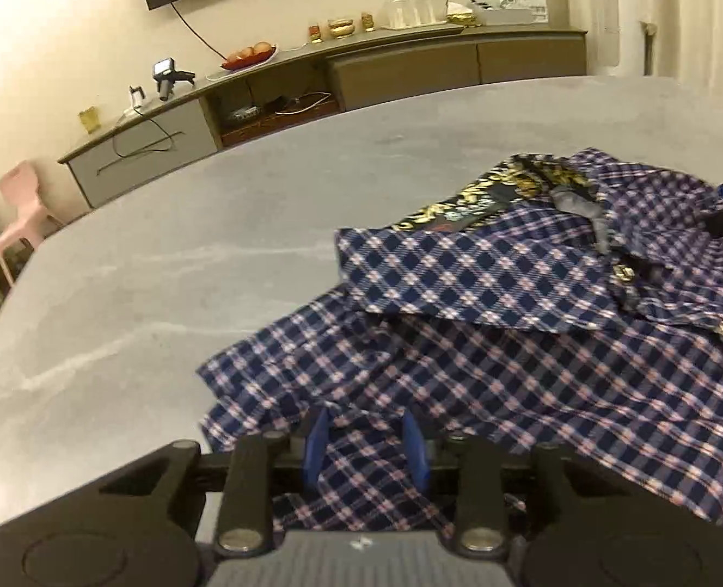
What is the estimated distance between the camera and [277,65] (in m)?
1.238

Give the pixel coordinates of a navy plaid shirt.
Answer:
[551,348]

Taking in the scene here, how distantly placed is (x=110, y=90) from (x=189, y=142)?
52.0 cm

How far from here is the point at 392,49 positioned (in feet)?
4.178

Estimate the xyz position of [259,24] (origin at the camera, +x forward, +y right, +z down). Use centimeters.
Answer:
(132.0, -39.7, -107.7)

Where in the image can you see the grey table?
(187, 261)

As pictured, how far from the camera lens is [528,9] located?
1383 mm

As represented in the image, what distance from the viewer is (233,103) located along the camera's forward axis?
139.1cm

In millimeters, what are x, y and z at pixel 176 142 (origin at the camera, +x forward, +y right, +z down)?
(1242, -639, -537)

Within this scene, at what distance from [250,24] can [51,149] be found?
99.5 centimetres

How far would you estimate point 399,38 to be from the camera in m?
1.264

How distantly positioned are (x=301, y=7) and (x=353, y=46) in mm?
342

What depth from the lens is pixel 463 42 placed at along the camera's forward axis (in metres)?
1.274

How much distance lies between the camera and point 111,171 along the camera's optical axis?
3.974 ft

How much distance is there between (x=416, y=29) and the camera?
129.3 centimetres

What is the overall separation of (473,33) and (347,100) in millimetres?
563
